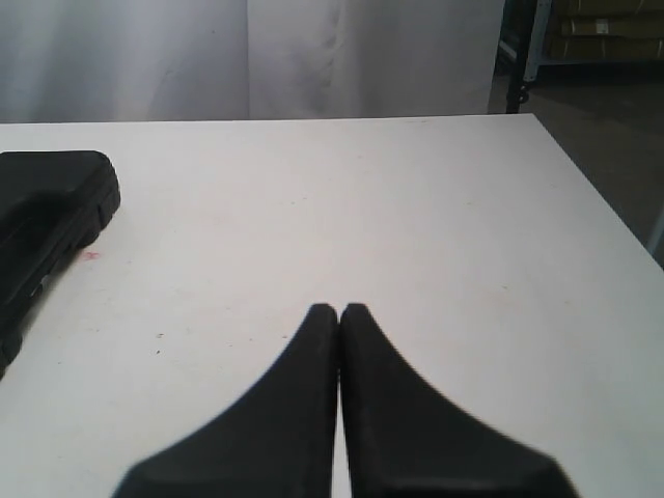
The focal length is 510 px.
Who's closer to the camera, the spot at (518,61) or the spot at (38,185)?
The spot at (38,185).
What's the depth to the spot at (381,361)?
About 3.5 inches.
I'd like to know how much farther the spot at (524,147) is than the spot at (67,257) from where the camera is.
About 6.3 inches.
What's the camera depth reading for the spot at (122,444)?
About 11.6 inches.
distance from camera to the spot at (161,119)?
About 32.6 inches.
